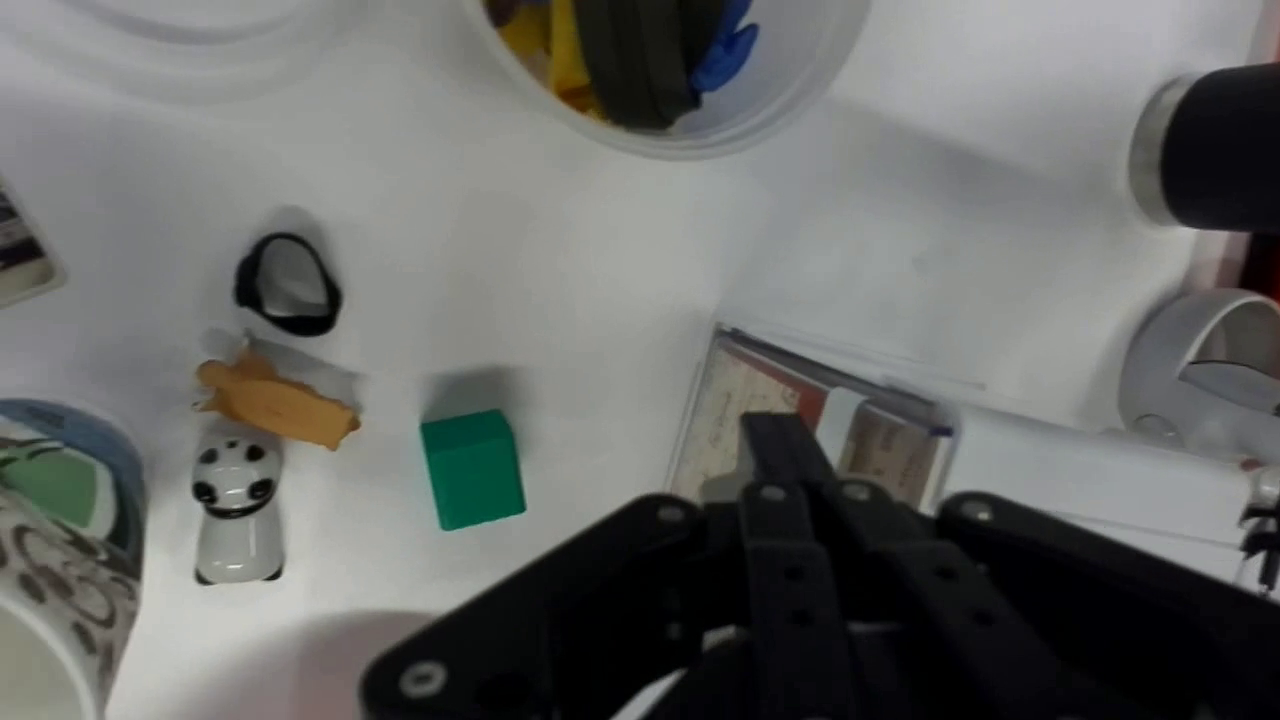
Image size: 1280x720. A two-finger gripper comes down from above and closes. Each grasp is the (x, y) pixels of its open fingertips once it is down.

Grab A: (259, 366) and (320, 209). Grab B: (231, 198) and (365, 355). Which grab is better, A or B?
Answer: B

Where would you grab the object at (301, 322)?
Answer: [[200, 244], [370, 329]]

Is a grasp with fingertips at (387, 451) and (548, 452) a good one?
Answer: Yes

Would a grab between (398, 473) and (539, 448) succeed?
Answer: Yes

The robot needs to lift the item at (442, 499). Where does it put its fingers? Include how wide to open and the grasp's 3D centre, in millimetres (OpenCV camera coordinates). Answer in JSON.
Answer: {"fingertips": [[395, 476], [538, 442]], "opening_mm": 52, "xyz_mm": [-64, 34, 267]}

